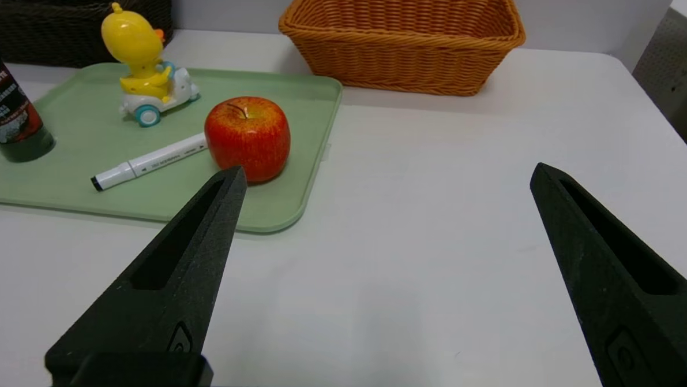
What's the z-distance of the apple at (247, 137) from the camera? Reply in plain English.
About 0.326 m from the camera.
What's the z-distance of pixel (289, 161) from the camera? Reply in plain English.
About 0.397 m from the camera.
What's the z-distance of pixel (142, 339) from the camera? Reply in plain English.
About 0.063 m from the camera.
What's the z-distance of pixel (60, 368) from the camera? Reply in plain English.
About 0.059 m from the camera.
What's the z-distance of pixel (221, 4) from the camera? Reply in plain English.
About 0.630 m from the camera.
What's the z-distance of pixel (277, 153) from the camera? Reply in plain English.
About 0.348 m from the camera.
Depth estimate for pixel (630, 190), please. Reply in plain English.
That's 0.356 m.
